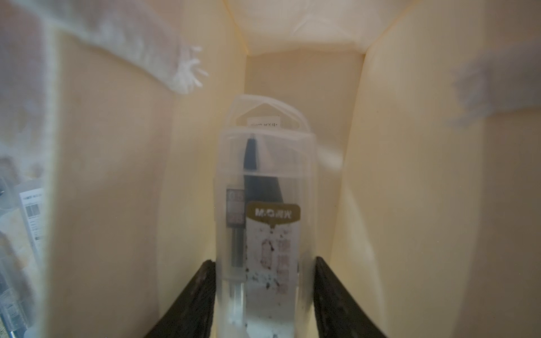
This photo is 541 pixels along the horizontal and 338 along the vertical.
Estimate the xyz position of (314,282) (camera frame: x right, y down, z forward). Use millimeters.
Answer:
(23, 51, 87)

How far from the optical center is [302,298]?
76mm

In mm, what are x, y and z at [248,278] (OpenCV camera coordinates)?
(-6, 40, 71)

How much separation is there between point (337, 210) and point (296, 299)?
0.374ft

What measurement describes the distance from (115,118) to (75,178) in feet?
0.05

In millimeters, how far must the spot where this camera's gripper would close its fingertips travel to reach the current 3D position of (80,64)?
98

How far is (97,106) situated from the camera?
44 mm

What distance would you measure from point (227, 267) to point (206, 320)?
0.089 ft

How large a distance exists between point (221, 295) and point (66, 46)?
0.285 ft

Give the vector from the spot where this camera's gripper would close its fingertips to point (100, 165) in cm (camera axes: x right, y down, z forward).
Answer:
(-4.2, -5.0, -4.8)

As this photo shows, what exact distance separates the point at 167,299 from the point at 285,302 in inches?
1.99

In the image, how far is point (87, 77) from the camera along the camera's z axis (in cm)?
4.2

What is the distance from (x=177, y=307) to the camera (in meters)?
0.07

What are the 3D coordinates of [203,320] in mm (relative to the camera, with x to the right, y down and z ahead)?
(-26, 61, 80)

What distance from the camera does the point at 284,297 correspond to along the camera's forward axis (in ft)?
0.23

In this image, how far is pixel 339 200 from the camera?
0.559 feet

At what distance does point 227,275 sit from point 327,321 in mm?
44

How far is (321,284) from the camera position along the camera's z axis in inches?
3.15

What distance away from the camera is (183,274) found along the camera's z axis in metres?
0.09

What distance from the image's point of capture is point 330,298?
0.236 ft
